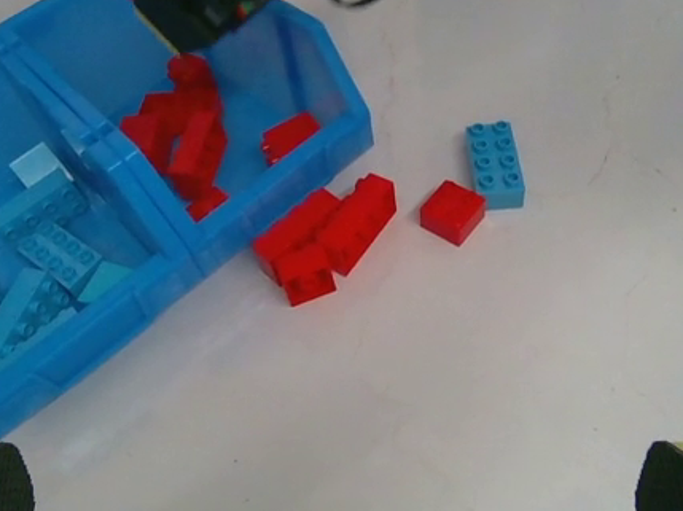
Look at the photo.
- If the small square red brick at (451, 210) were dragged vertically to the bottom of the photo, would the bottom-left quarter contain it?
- No
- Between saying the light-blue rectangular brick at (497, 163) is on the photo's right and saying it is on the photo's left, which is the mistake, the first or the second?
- The second
